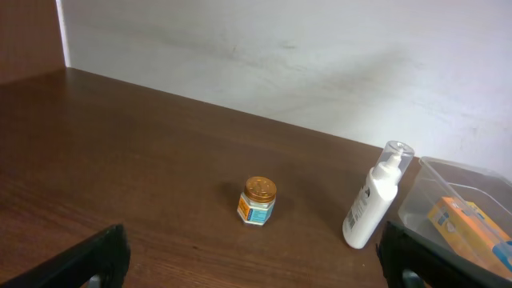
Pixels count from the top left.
**right shift needed to reach the white bottle? True or false?**
true

**right shift needed to reach the container seen at (456, 208)? True or false?**
true

**How big is the gap between the gripper tips and the small gold-lidded jar? No need to be exact.**
roughly 21 cm

**Looking down the gripper's axis, how far ahead of the tips is the container seen at (456, 208)? No need to be exact.**
roughly 17 cm

**Is the gripper going to be short of the white bottle even after moving 8 cm in the direction it points? True or false?**
true

